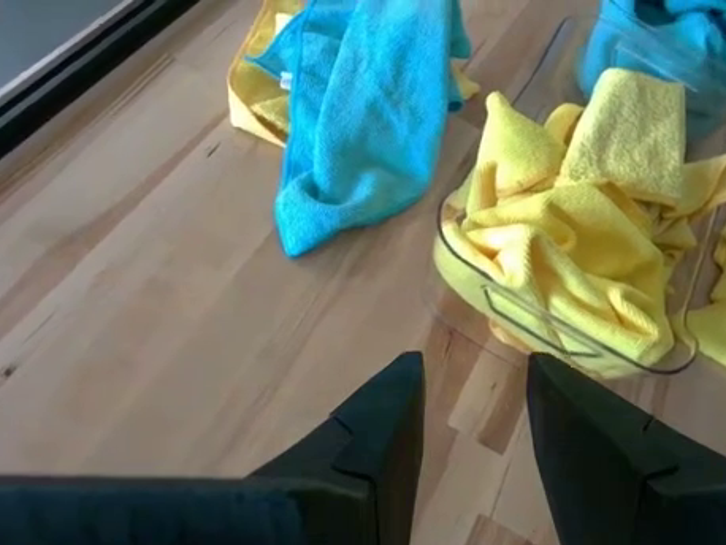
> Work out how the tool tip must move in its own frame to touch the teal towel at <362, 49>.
left: 2.7 inches, up: 3.8 inches and forward: 13.8 inches
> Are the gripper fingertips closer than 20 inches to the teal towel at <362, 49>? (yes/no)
yes
